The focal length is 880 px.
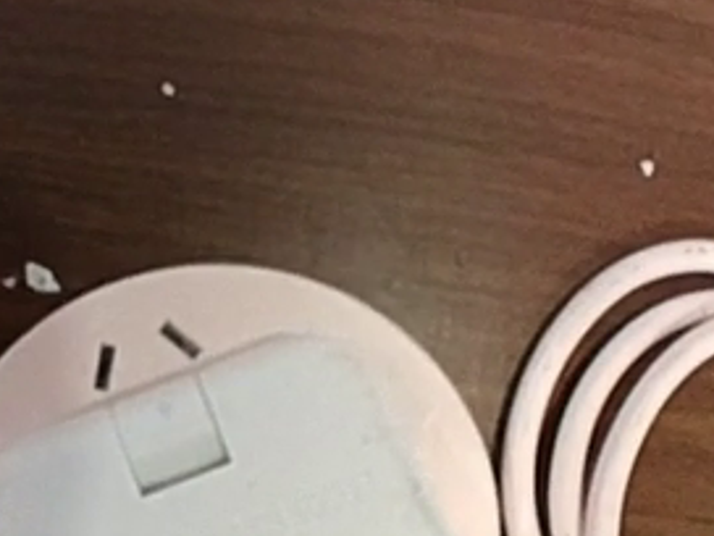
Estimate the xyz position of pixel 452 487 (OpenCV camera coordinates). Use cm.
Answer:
(1.7, 3.8, 15.0)

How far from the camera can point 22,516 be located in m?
0.12

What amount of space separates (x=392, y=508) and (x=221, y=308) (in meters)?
0.05

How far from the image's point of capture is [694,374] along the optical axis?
0.20m

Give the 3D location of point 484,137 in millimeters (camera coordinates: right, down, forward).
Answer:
(28, -28, 193)

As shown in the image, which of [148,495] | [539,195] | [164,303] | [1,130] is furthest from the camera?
[539,195]

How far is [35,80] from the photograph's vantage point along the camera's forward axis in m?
0.17

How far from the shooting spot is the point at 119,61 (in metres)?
0.18

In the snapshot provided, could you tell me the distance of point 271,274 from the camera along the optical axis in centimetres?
15.1

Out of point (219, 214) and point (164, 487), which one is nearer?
point (164, 487)

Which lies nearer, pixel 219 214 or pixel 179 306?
pixel 179 306

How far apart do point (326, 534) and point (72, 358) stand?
0.05m

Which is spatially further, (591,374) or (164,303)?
(591,374)

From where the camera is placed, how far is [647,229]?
0.20m

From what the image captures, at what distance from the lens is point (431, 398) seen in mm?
152

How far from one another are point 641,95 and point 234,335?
0.12 meters

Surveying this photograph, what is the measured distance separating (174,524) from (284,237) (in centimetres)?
7.5

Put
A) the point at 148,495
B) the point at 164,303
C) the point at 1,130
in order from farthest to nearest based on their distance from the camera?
the point at 1,130, the point at 164,303, the point at 148,495

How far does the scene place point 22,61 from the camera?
0.17 meters

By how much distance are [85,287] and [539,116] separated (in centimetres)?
10.7

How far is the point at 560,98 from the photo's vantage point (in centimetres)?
19.8

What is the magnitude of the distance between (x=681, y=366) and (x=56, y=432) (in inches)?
5.07

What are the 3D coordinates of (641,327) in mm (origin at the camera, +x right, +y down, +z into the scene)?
(63, 14, 189)
